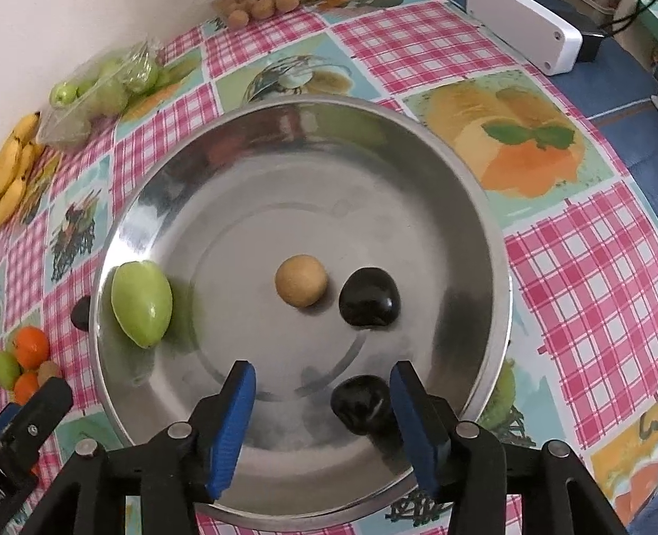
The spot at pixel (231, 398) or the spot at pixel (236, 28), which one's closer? The spot at pixel (231, 398)
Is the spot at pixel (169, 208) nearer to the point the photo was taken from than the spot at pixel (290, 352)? No
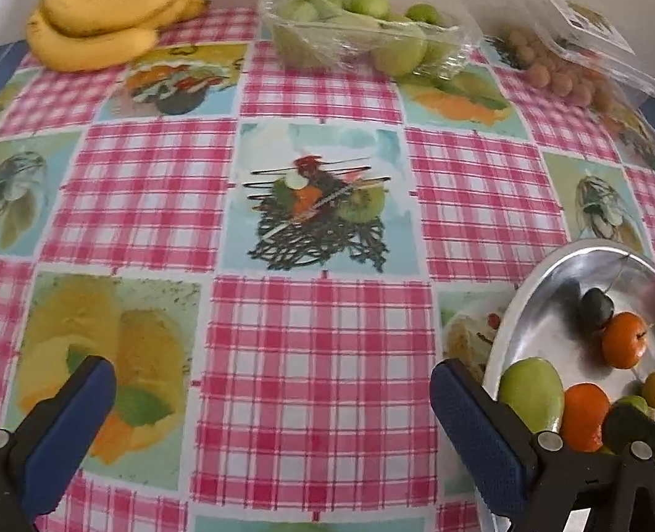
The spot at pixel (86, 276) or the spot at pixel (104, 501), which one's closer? The spot at pixel (104, 501)
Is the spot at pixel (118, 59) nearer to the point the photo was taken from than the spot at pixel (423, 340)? No
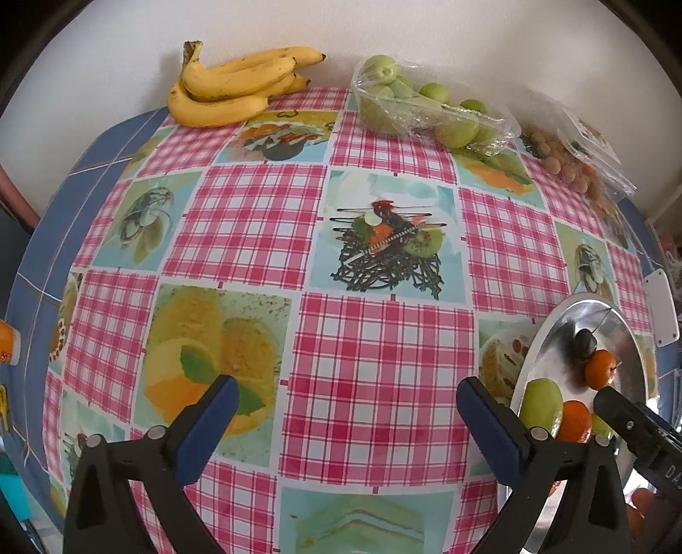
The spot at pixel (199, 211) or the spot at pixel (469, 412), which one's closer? The spot at pixel (469, 412)
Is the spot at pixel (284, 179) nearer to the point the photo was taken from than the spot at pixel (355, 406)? No
